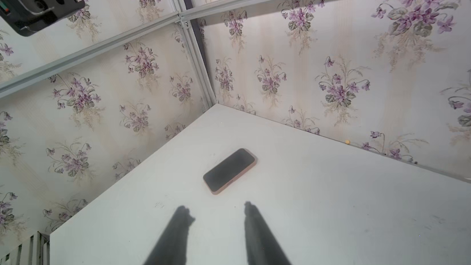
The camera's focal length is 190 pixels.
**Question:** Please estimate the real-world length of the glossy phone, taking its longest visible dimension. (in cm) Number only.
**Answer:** 15.0

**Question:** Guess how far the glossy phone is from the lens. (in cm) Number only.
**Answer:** 55.7

